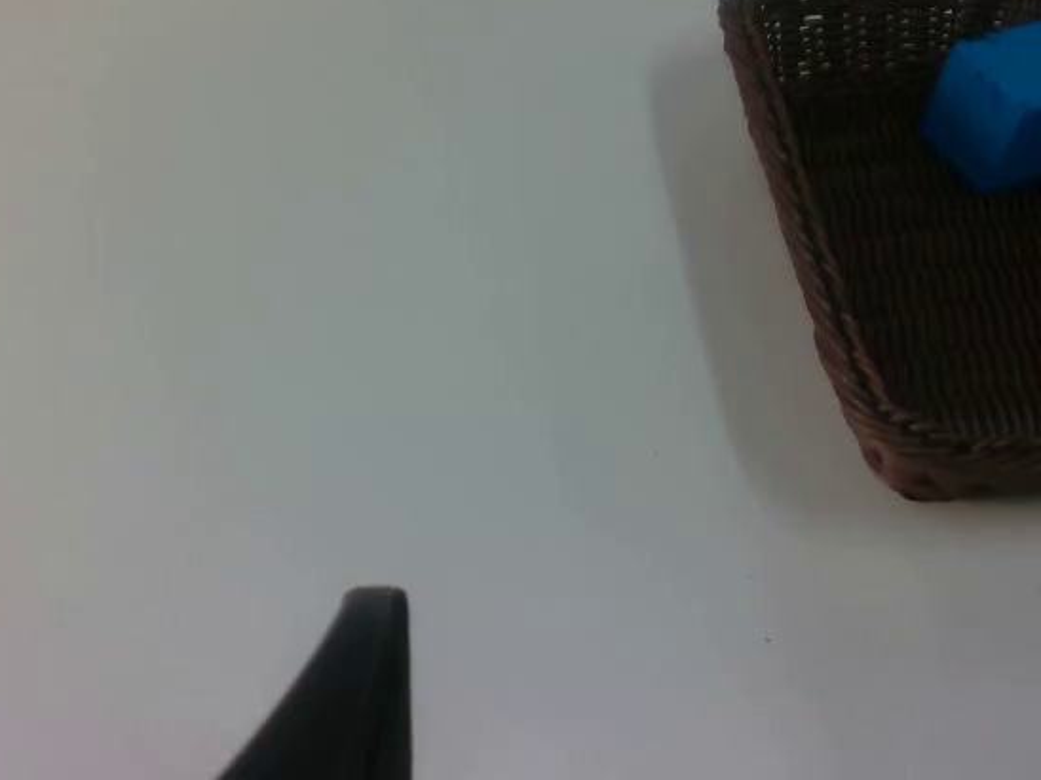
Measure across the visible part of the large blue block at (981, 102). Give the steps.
Physical size ≈ 6.8 cm
Edge pixels: (981, 37), (981, 188)
Apparent size = 188 - 37 = 151 px
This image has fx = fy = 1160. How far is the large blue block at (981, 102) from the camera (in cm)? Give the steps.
Distance = focal length × physical size / apparent size = 1160 × 6.8 / 151 = 52.2 cm
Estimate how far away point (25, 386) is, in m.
0.51
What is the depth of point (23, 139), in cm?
61.2
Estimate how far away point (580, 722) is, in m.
0.41
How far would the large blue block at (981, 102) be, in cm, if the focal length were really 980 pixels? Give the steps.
Distance = focal length × physical size / apparent size = 980 × 6.8 / 151 = 44.1 cm
